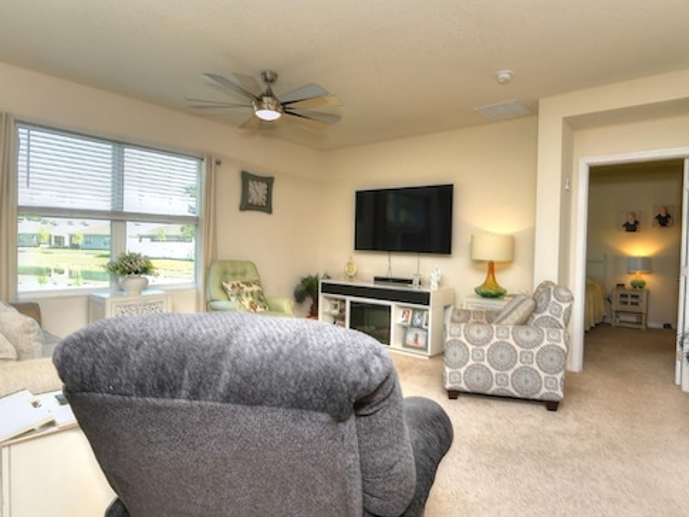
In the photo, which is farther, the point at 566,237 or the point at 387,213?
the point at 387,213

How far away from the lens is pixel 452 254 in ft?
15.7

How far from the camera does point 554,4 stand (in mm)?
2285

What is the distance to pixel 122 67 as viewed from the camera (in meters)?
3.36

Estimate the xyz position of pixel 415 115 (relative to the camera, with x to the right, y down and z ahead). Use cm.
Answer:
(74, -147, 429)

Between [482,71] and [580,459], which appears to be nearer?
[580,459]

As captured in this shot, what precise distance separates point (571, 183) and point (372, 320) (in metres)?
2.56

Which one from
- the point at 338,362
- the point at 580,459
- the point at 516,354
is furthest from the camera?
the point at 516,354

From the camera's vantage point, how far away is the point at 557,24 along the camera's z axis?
2.48 metres

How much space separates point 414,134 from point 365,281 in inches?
75.9

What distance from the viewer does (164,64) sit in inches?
129

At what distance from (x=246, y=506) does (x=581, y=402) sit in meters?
3.07

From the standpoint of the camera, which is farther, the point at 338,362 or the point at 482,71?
the point at 482,71

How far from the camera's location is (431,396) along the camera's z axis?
3.17 m

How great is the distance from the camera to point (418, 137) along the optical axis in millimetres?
5070

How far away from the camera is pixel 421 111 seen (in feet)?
13.6

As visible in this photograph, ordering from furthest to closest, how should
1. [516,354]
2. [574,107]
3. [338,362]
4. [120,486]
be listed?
[574,107], [516,354], [120,486], [338,362]

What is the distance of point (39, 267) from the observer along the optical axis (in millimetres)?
3655

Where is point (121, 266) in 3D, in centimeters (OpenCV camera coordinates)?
(-197, 7, 381)

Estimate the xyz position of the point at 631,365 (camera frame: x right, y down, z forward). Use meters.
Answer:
(2.87, 1.07, 4.08)

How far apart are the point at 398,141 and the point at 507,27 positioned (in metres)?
2.73

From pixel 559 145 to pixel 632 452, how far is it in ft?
8.13

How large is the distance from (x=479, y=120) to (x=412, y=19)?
2162 mm
